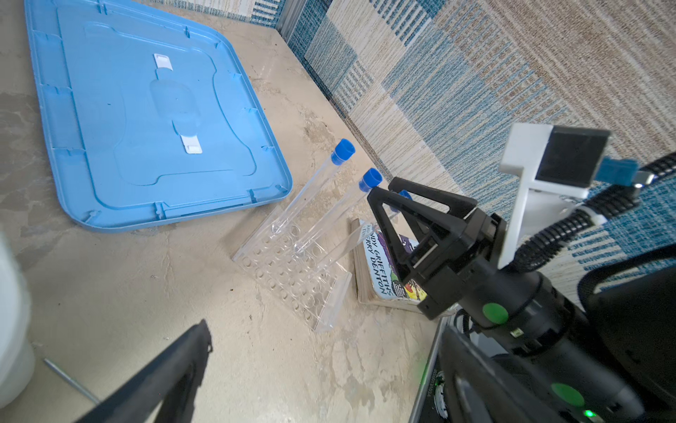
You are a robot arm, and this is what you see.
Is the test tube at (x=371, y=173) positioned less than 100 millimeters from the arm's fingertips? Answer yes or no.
No.

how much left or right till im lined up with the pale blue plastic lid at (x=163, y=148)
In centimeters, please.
18.8 centimeters left.

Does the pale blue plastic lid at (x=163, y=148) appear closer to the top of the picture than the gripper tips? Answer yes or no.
Yes.

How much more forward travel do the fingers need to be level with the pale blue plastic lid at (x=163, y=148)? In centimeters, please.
Roughly 22.1 centimeters.

